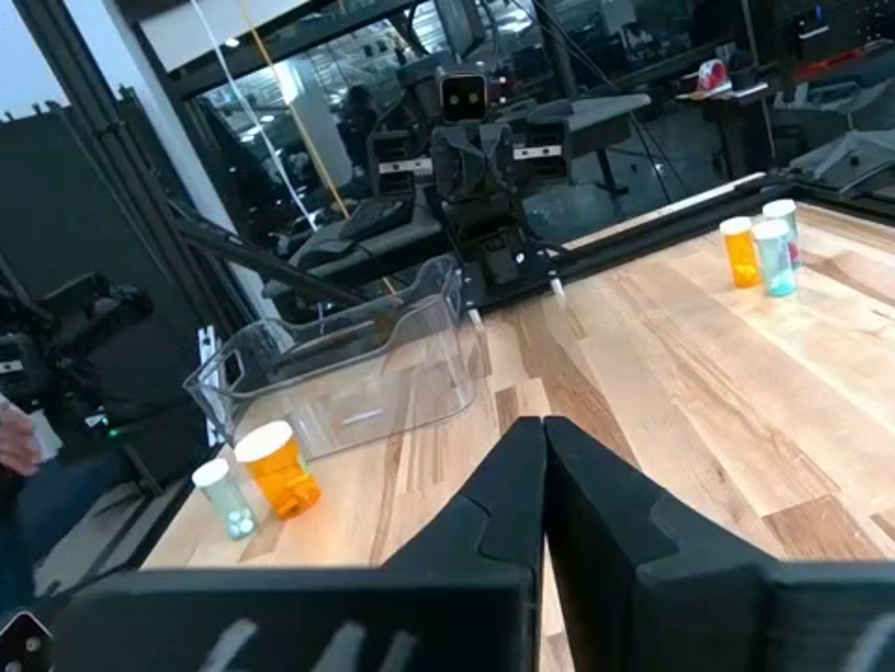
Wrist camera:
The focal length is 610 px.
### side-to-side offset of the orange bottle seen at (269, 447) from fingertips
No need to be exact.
I'd say 18 cm left.

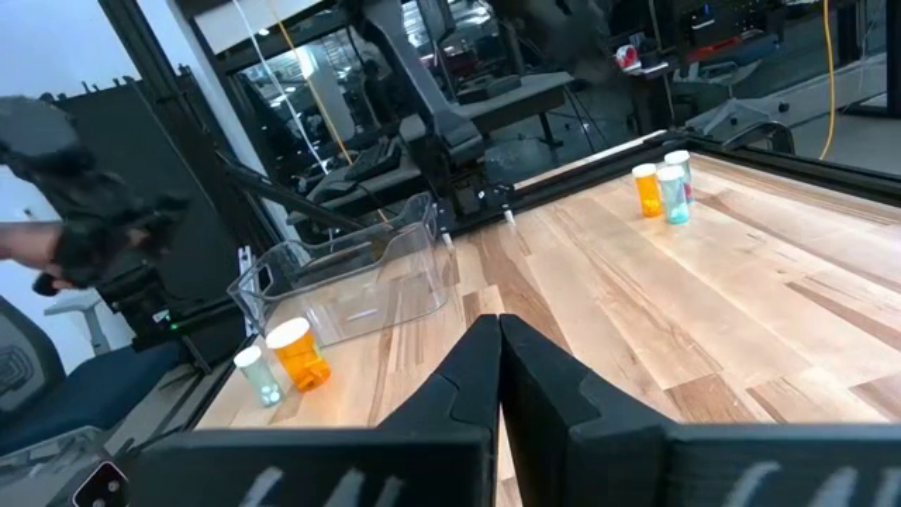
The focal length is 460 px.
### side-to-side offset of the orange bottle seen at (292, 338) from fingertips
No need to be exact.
I'd say 18 cm left.

